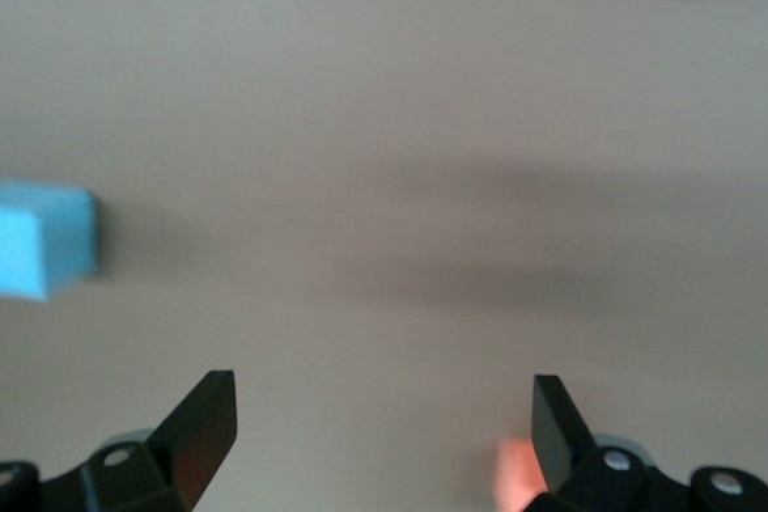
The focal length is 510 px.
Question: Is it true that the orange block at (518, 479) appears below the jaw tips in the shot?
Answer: yep

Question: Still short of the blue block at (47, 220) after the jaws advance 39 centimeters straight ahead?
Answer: nope

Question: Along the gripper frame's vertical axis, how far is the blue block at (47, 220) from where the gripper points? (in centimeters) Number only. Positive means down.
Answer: -2.5

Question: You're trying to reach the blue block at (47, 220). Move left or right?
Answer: left

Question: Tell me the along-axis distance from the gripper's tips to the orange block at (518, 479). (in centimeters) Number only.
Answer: 24.0

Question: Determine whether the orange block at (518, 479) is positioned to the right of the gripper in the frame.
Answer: yep

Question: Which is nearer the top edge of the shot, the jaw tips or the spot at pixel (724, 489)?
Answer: the jaw tips

